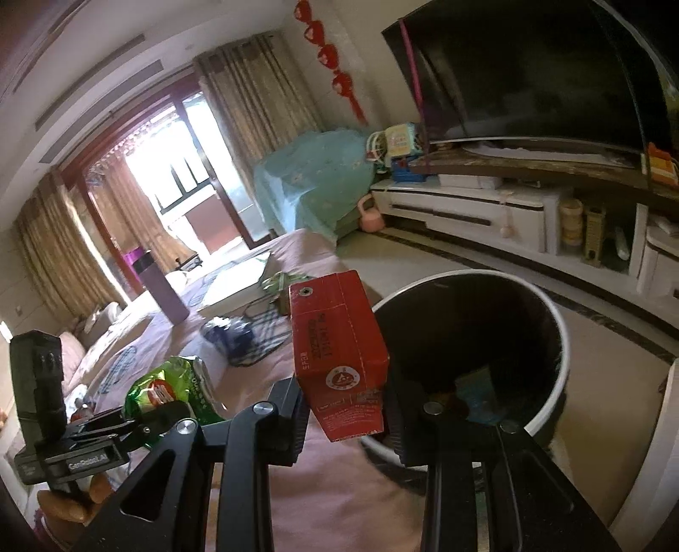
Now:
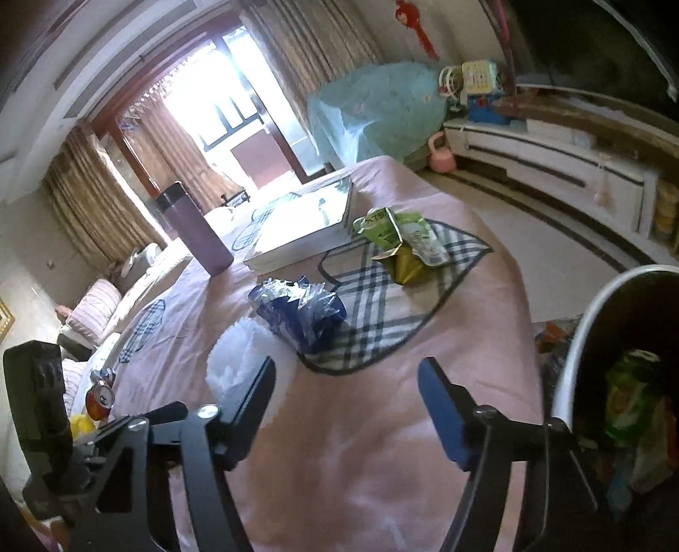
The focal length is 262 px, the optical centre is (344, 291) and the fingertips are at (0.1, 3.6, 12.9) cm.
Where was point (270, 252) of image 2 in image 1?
[215, 304]
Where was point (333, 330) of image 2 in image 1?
[247, 344]
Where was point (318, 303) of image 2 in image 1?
[237, 326]
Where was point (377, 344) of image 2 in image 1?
[268, 347]
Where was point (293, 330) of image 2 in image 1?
[224, 343]
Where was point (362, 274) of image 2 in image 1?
[266, 313]
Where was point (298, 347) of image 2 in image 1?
[226, 353]
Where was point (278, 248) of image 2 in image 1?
[220, 301]
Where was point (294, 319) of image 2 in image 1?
[225, 337]
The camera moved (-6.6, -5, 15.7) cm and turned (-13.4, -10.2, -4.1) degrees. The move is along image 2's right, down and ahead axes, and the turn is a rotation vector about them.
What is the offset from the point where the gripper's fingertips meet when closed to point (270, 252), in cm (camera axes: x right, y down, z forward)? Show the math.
In image 1: (215, 304)
Lens distortion: too large to triangulate
Depth ≈ 33.7 cm
Right of the camera ≈ -9.9 cm
Down from the camera ≈ -5.3 cm
Offset = (right, down, depth) - fingertips = (-9.9, -5.3, 33.7) - (0.1, 3.6, 12.9) = (-10.0, -8.9, 20.8) cm
Between the fingers? no
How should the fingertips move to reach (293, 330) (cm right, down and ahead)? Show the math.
In image 1: (224, 343)
Lens distortion: too large to triangulate
Depth ≈ 19.4 cm
Right of the camera = (x - centre x) × depth / focal length = (293 - 344) × 19.4 / 262 = -3.8 cm
Down from the camera = (y - centre y) × depth / focal length = (330 - 291) × 19.4 / 262 = 2.9 cm
Offset = (right, down, depth) - fingertips = (-3.8, 2.9, 19.4) - (0.1, 3.6, 12.9) = (-3.9, -0.7, 6.5) cm
Between the fingers? no
